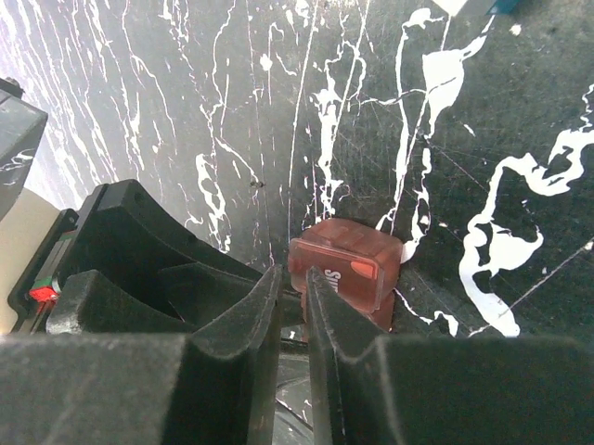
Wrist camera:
Give the 3D distance separating pixel column 95, row 141 and pixel column 204, row 184.
A. 56 mm B. 294 mm C. 97 mm D. 169 mm
D
Estimate depth: pixel column 196, row 184.
A. 128 mm B. 66 mm C. 245 mm
C
Between pixel column 521, row 238 and pixel column 196, row 184, what's the distance?
A. 557 mm B. 328 mm C. 193 mm
C
does pixel column 411, row 340 sit closer to the lens than pixel column 521, row 238 does
A. Yes B. No
A
Where along the depth axis is pixel column 164, row 181, counting from the camera?
A. 147 mm B. 275 mm
B
how far away is pixel column 518, row 15 from the camera in this shot
A. 225 mm B. 63 mm C. 97 mm D. 148 mm
C
